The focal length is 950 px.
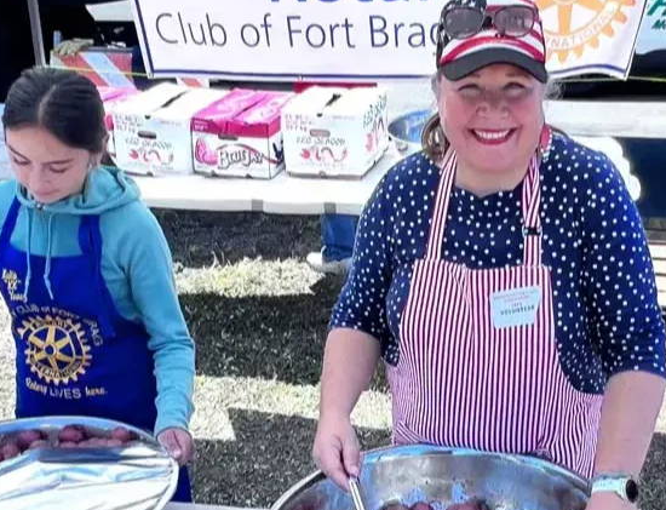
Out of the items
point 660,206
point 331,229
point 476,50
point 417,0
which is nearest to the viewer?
point 476,50

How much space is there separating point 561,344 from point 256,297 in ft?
10.9

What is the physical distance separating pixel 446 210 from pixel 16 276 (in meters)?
0.95

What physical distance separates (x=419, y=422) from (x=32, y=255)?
0.88 meters

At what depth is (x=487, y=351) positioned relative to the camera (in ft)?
5.55

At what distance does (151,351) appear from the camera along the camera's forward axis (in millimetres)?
2141

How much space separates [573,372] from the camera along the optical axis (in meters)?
1.70

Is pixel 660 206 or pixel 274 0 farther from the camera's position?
pixel 660 206

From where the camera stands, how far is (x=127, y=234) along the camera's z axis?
2.01 metres

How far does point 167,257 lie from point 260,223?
12.3 ft

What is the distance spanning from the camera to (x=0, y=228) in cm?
208

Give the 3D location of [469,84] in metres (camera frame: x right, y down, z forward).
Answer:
(0.22, -0.27, 1.52)

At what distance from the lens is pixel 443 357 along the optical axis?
1.73 meters

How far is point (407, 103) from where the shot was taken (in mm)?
6923

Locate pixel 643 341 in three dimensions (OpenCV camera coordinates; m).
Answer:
(0.52, 0.14, 1.59)

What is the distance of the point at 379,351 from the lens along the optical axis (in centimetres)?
188

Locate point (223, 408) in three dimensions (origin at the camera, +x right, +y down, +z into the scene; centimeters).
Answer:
(-46, 65, 399)

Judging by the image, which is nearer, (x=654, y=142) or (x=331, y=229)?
(x=331, y=229)

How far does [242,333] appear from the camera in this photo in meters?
4.54

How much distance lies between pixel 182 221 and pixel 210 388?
1993 millimetres

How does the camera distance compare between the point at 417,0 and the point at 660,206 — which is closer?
the point at 417,0

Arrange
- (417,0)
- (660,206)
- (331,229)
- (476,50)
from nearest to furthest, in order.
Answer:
(476,50)
(417,0)
(331,229)
(660,206)

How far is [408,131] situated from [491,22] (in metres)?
2.79
